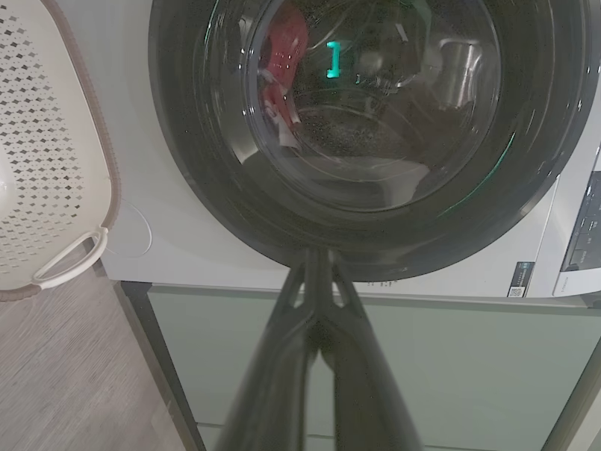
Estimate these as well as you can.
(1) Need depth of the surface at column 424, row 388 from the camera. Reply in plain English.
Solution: The distance between the lens and the surface at column 424, row 388 is 70.4 centimeters.
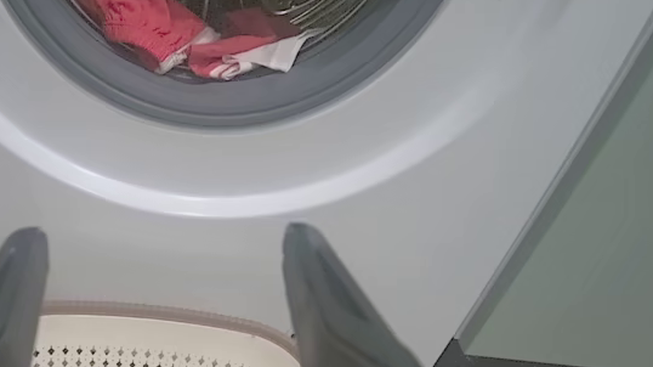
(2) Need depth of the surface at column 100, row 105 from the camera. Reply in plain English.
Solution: The distance between the lens and the surface at column 100, row 105 is 47.0 centimeters.
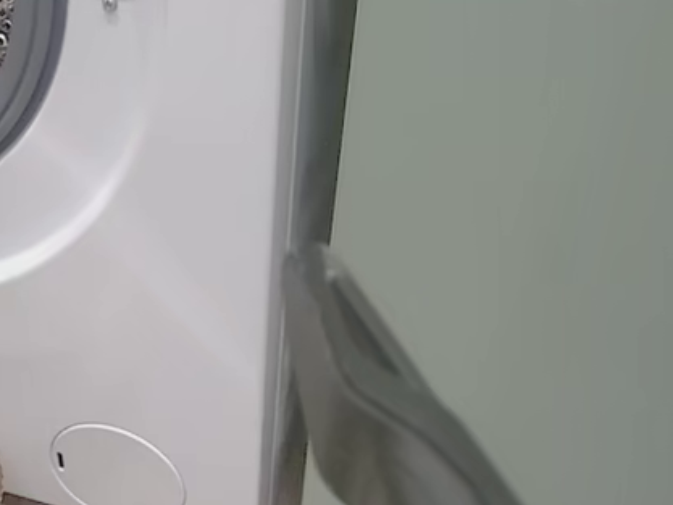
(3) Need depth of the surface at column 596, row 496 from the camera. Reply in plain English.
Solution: The distance between the lens and the surface at column 596, row 496 is 58.9 centimeters.
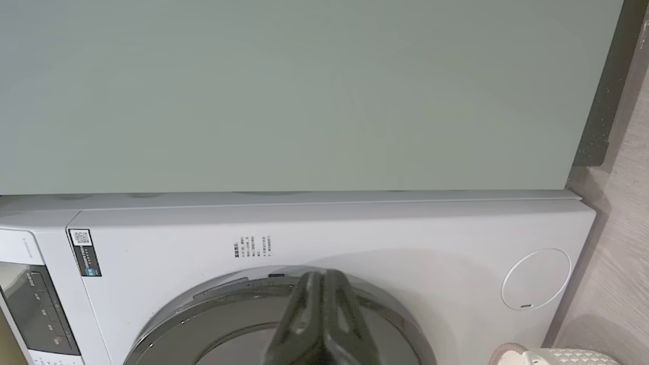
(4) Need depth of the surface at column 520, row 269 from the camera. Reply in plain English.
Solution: The distance between the lens and the surface at column 520, row 269 is 58.2 centimeters.
